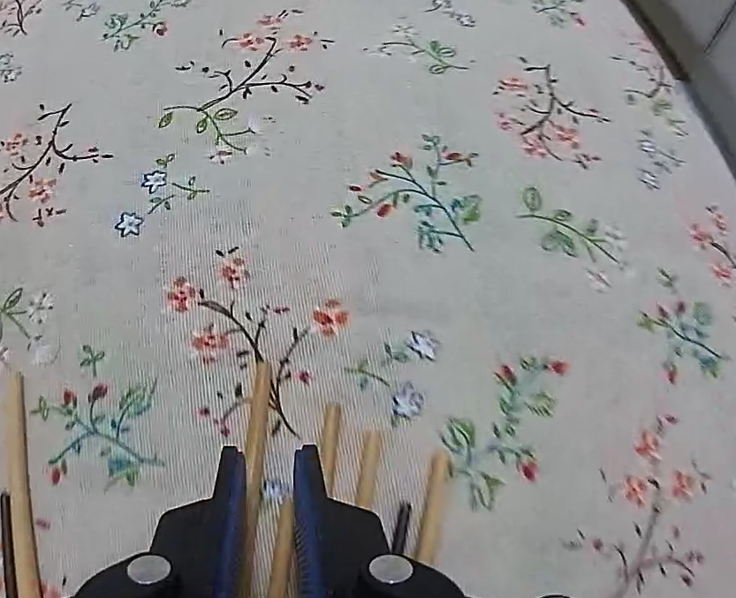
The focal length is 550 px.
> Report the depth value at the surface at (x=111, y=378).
approximately 14.4 centimetres
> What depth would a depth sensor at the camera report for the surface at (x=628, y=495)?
approximately 15.1 centimetres
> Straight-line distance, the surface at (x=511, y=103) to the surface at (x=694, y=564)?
approximately 18.3 centimetres
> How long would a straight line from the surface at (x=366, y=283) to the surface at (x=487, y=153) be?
approximately 7.2 centimetres
